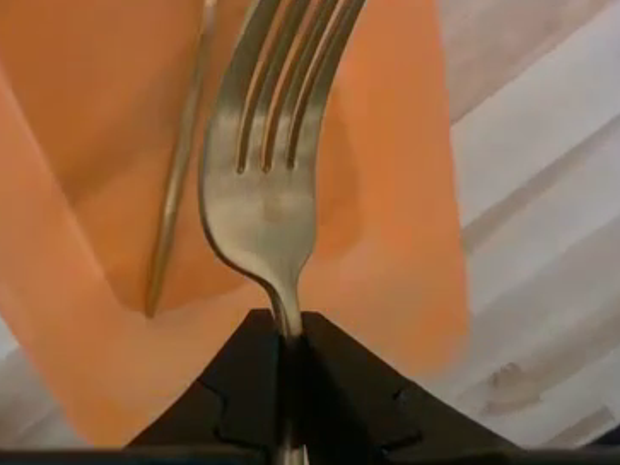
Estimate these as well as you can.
[request] Please tell me the depth of point (429,180) as seen from the camera. [inches] Tell me briefly.
[reply] The distance between the lens and point (429,180) is 9.1 in.
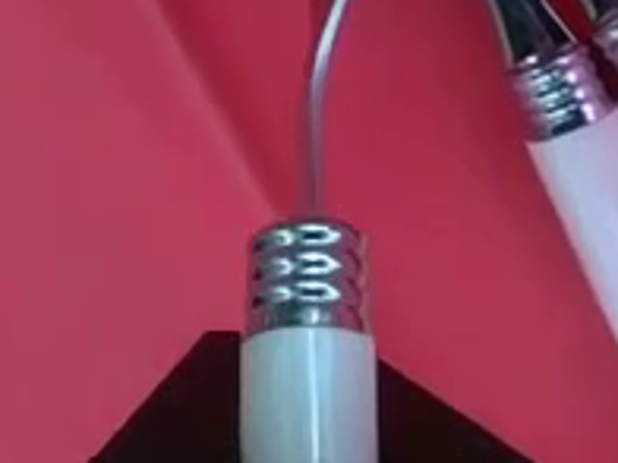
[request] Please tell me the depth of point (414,23) as seen from the camera. [inches] Tell me briefly.
[reply] The distance between the lens and point (414,23) is 5.6 in.
